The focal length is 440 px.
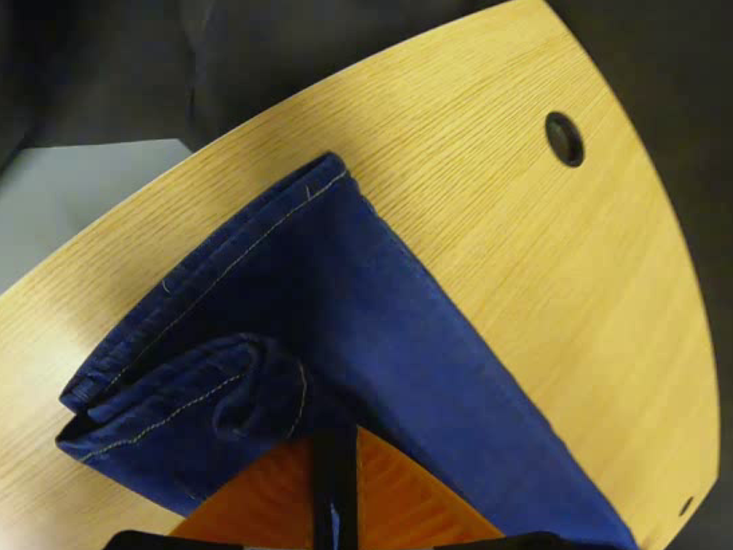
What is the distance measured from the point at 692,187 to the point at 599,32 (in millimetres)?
280

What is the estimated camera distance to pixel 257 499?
0.313 feet

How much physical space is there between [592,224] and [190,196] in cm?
38.6

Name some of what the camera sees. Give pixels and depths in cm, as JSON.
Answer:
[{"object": "wooden table", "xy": [576, 272], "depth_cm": 38.7}]

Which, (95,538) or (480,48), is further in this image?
(480,48)

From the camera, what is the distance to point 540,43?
1.313 feet

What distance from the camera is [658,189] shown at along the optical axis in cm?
51.0

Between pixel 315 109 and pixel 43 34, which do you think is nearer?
pixel 315 109

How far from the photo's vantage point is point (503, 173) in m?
0.34

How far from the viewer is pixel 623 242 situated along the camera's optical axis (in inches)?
17.25

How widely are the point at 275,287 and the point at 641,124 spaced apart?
21.88 inches

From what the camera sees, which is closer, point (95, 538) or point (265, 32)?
point (95, 538)

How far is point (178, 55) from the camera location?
28.87 inches

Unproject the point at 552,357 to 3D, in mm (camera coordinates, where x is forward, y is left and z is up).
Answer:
(363, -172, -87)

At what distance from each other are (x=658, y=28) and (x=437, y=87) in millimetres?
316

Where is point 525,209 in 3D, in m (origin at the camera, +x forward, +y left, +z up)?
(0.355, -0.141, 0.063)

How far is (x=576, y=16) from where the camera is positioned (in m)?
0.40

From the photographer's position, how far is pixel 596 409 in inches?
15.80
